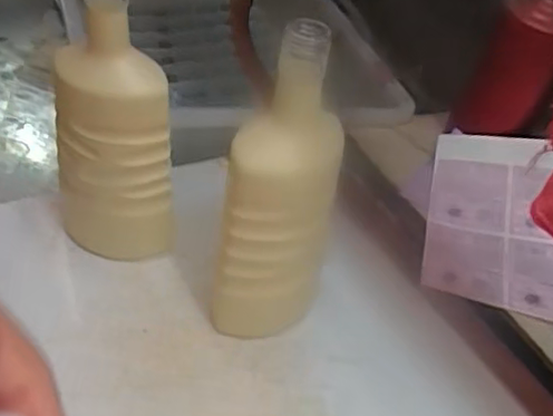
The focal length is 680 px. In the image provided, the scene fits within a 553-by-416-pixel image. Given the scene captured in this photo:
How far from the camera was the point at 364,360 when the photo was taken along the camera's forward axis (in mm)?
545

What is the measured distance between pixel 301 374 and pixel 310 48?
253mm

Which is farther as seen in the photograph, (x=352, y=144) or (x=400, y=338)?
(x=352, y=144)

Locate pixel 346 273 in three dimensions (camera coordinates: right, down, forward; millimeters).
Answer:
(60, 56, 588)

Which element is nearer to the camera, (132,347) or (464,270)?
(132,347)

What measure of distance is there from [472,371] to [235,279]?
205 mm

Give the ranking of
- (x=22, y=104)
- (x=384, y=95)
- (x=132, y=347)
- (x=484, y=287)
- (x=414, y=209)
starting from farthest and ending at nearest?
(x=22, y=104) → (x=384, y=95) → (x=414, y=209) → (x=484, y=287) → (x=132, y=347)

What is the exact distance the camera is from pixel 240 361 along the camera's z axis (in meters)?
0.535

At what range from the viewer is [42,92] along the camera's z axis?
3.022 feet

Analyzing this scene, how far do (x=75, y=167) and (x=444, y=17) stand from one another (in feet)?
1.657

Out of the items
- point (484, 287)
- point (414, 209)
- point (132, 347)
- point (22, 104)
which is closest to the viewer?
point (132, 347)

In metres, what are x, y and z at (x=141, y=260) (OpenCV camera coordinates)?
(-0.118, 0.045, 0.591)

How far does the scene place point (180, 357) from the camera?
1.752ft

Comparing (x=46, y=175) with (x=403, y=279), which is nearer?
(x=403, y=279)

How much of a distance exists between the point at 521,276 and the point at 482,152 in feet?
0.487

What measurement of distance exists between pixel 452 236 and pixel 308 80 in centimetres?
28.3

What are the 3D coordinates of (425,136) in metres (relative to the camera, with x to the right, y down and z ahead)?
(0.168, -0.080, 0.768)

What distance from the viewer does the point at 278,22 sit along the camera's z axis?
2.889 feet

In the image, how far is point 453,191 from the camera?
68.1 cm

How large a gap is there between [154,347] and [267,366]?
0.089 m

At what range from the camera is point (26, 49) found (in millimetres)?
998

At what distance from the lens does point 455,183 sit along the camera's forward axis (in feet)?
2.262

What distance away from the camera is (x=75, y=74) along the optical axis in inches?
19.38
